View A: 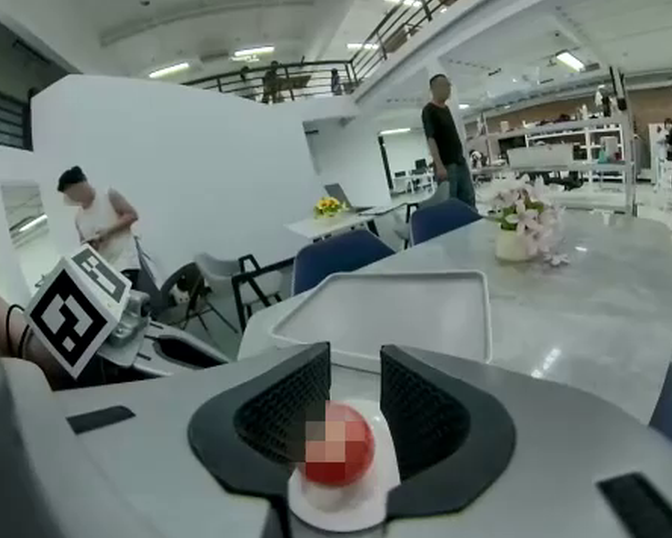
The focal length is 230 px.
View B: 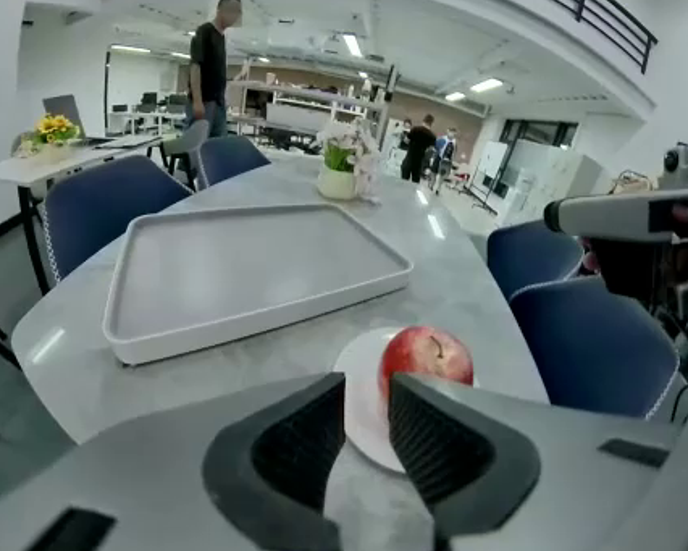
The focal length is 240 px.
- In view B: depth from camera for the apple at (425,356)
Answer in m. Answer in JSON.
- {"answer_m": 0.17}
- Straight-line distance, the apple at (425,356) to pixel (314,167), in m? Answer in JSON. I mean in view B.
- {"answer_m": 0.91}
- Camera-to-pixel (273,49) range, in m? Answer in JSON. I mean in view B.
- {"answer_m": 2.02}
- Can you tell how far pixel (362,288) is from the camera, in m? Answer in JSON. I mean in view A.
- {"answer_m": 0.55}
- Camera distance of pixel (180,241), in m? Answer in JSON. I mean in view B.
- {"answer_m": 0.34}
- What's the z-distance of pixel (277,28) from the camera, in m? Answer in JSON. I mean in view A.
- {"answer_m": 3.56}
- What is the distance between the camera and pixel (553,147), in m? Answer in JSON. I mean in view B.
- {"answer_m": 2.84}
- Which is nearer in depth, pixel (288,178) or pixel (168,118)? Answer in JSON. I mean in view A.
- {"answer": "pixel (168,118)"}
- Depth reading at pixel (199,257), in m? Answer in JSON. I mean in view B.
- {"answer_m": 0.32}
